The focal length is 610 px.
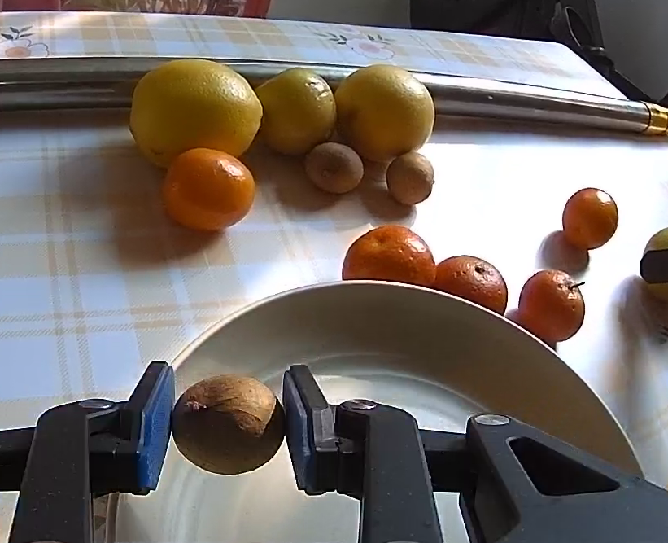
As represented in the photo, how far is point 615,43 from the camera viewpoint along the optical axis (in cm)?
123.0

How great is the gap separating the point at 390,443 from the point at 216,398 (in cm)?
5.4

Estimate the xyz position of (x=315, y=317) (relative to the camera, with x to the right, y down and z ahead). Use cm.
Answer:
(-0.7, 1.7, 22.5)

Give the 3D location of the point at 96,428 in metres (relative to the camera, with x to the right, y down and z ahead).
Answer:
(-0.041, 0.029, 0.100)

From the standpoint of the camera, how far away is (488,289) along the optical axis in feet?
0.844

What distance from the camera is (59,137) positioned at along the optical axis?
0.280 meters

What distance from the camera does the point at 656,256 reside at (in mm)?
322

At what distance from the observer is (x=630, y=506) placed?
2.79 inches

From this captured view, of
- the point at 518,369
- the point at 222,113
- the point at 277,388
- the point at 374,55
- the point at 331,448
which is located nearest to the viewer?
the point at 331,448

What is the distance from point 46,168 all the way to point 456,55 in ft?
1.252

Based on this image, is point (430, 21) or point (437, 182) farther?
point (430, 21)

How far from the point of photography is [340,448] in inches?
4.25

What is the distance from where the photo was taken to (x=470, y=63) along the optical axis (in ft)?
1.675

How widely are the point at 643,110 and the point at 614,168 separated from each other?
0.112 metres

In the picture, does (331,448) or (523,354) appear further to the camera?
(523,354)

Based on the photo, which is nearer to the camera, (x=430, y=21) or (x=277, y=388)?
(x=277, y=388)

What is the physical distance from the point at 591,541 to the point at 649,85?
137.9cm

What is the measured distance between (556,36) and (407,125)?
70.8 centimetres

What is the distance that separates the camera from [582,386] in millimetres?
235

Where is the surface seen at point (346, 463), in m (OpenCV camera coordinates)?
(0.003, 0.035, 0.106)

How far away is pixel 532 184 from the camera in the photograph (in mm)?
388

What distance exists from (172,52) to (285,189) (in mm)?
145

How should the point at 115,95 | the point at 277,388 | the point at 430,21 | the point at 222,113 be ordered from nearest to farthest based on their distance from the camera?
the point at 277,388, the point at 222,113, the point at 115,95, the point at 430,21
